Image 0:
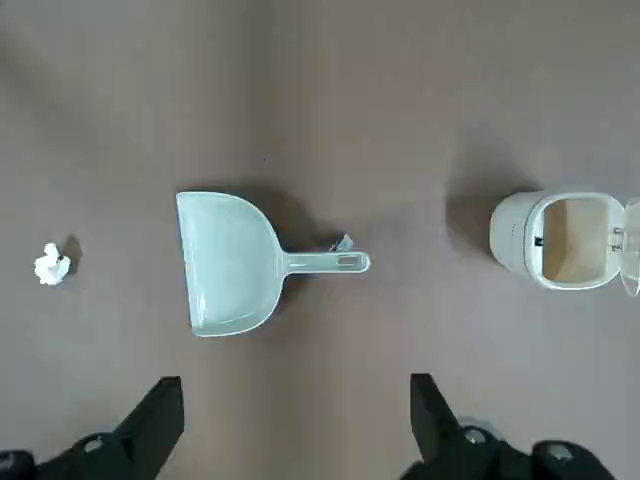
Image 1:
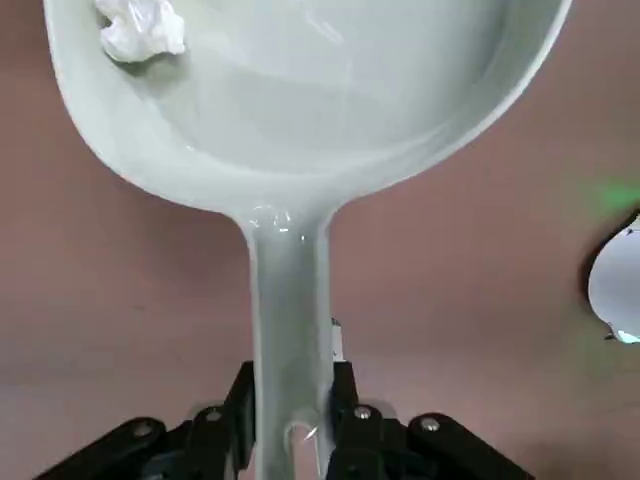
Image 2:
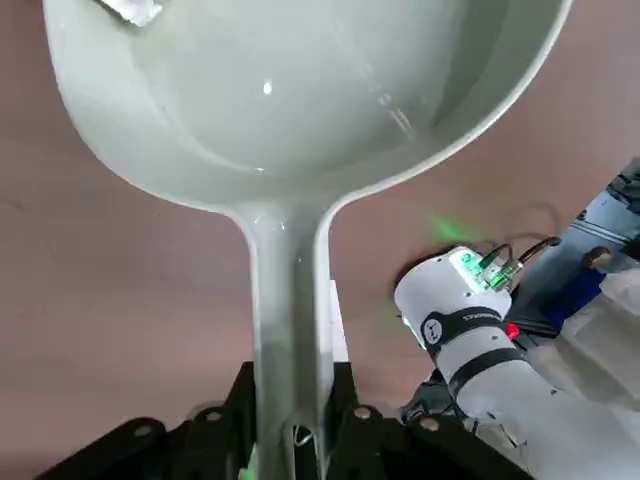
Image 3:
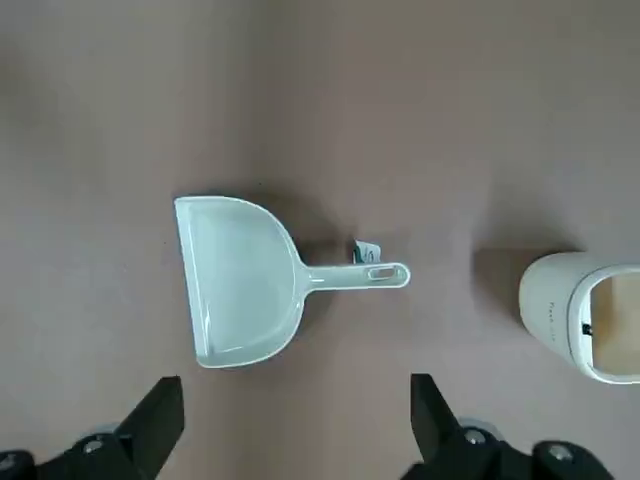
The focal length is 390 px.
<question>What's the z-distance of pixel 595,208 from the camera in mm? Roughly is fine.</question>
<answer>525 mm</answer>
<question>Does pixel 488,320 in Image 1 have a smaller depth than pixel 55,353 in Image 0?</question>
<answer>yes</answer>
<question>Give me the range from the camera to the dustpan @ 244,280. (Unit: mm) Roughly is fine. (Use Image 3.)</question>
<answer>534 mm</answer>
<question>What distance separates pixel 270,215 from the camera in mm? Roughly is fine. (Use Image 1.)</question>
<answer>144 mm</answer>
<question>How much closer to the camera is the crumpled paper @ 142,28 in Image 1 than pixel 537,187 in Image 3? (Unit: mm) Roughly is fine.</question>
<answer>335 mm</answer>
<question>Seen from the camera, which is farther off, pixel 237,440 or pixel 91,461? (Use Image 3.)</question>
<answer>pixel 237,440</answer>
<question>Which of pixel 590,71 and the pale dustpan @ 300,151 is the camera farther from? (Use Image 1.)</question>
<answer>pixel 590,71</answer>
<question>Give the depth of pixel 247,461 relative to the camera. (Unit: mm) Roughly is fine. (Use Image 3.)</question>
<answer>564 mm</answer>
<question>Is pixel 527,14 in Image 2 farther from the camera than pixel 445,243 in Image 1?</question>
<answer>no</answer>
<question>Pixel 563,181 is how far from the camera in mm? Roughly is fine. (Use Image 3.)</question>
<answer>521 mm</answer>
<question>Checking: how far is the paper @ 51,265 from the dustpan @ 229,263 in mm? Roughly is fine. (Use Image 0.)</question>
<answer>283 mm</answer>
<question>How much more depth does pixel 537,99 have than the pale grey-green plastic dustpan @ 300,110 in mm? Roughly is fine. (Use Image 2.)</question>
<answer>313 mm</answer>
